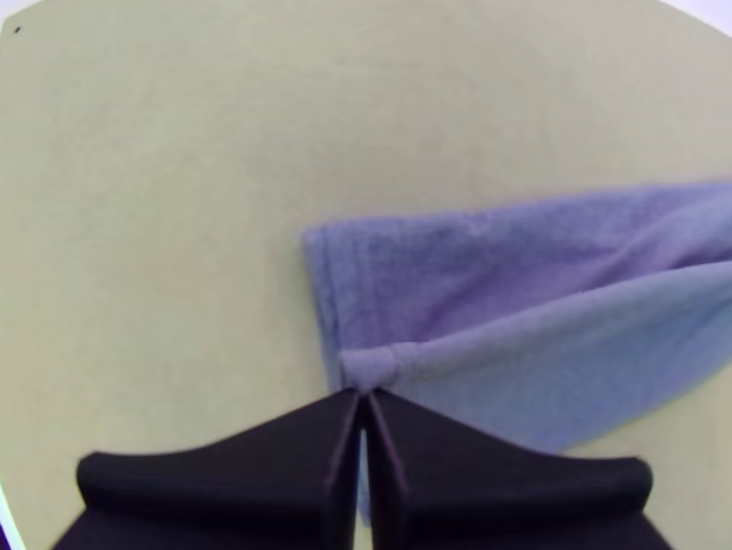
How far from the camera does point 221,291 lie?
0.210 m

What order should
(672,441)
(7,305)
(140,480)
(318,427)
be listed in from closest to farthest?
1. (140,480)
2. (318,427)
3. (7,305)
4. (672,441)

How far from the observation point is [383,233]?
0.215 m

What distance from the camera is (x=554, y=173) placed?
0.248 metres

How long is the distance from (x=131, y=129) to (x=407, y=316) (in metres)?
0.197

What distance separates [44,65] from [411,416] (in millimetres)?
329

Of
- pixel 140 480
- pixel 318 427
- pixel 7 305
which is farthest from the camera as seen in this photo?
pixel 7 305

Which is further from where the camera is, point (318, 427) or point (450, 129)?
point (450, 129)

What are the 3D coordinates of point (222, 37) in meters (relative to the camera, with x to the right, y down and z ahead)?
(-0.092, -0.154, 0.224)

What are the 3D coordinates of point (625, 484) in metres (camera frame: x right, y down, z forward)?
(0.031, 0.025, 0.037)

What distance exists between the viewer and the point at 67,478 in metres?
0.182

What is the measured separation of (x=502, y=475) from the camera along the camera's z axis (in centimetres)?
4.5

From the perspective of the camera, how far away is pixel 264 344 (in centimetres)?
21.1

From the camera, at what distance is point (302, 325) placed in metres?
0.215

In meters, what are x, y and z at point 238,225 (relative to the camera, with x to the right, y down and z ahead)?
(-0.069, -0.027, 0.215)

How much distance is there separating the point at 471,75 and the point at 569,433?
242 millimetres

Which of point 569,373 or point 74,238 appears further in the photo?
point 569,373

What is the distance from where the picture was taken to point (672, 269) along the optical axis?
9.15 inches

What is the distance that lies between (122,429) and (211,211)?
13.6cm

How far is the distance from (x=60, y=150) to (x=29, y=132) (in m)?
0.038

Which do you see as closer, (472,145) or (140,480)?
(140,480)

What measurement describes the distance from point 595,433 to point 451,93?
9.55 inches

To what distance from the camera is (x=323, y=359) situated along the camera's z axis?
0.704 feet
